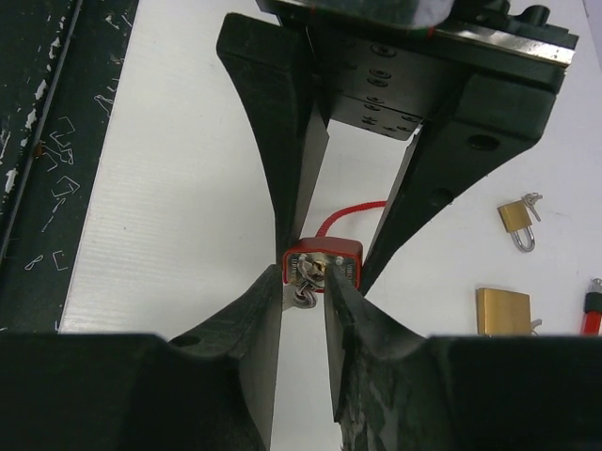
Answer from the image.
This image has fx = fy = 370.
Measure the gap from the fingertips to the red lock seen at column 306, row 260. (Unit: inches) 0.5 in.
